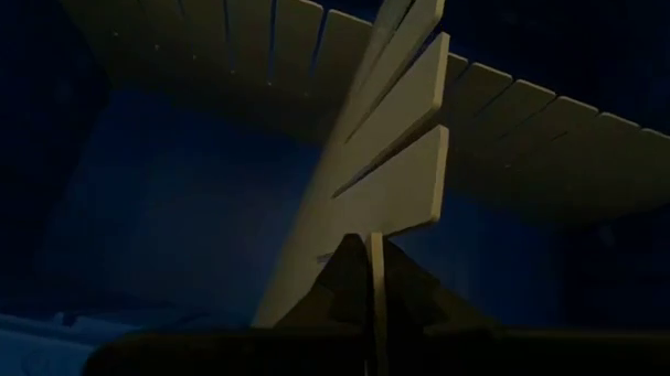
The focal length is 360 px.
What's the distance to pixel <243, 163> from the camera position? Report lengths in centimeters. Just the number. 26.7
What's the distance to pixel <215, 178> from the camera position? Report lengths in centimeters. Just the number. 26.1
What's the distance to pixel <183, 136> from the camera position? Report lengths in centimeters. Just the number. 26.5
